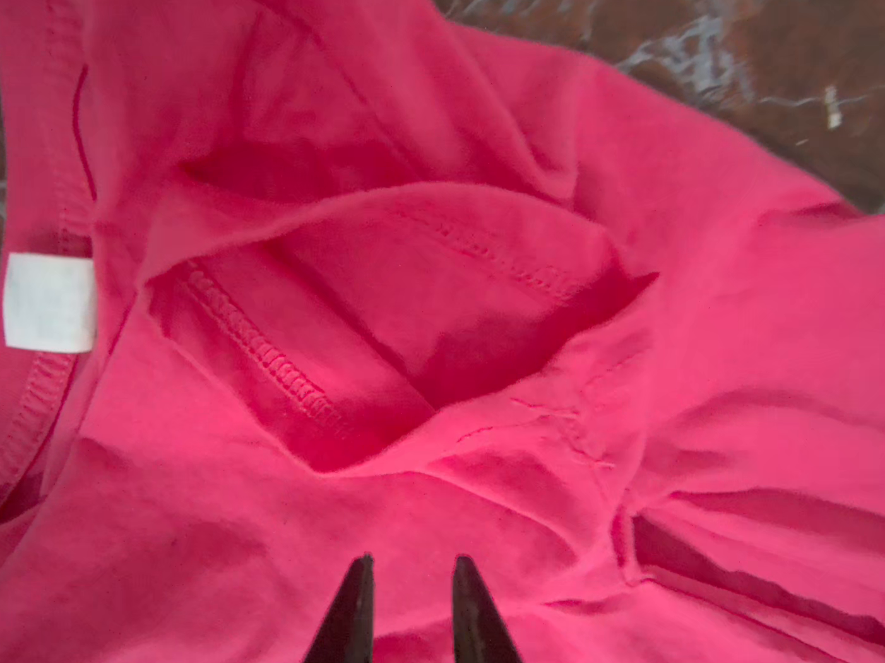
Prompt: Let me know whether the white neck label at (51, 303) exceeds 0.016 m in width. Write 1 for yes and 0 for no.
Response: 1

